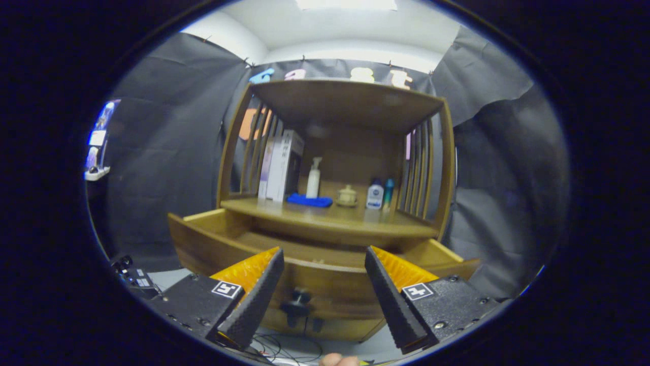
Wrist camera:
| the spot at (446, 219) z distance from camera (centimeters) | 29 |
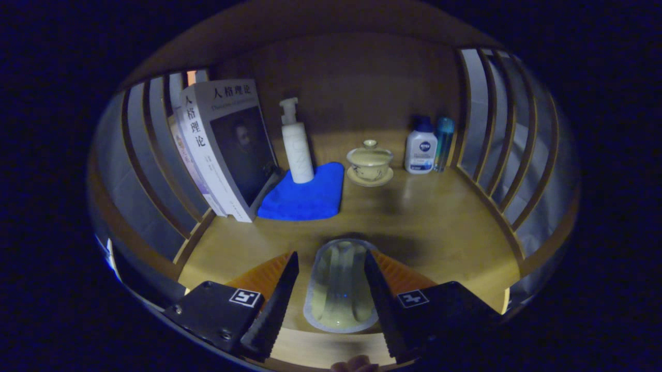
| the spot at (226, 172) z distance from camera (centimeters) | 20 |
